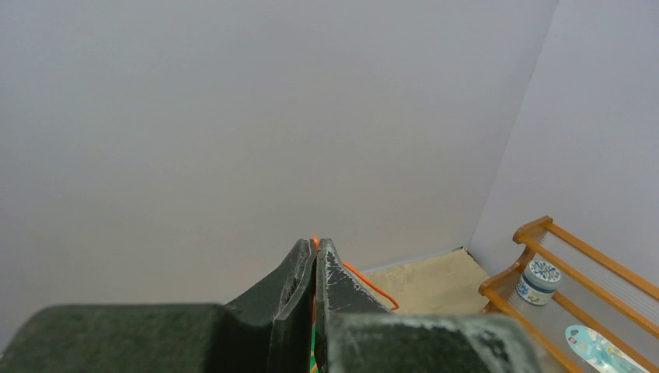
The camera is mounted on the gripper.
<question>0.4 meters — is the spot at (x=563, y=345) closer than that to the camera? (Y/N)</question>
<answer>N.</answer>
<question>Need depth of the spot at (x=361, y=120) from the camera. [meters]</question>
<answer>The distance between the lens and the spot at (x=361, y=120) is 0.676 meters.</answer>
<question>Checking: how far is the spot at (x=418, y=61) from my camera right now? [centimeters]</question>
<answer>Seen from the camera, the spot at (x=418, y=61) lies at a depth of 64.9 centimeters.</answer>
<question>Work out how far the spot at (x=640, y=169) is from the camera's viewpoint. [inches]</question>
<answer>From the viewpoint of this photo, the spot at (x=640, y=169) is 24.4 inches away.</answer>
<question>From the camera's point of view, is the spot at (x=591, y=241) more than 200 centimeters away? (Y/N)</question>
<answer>N.</answer>
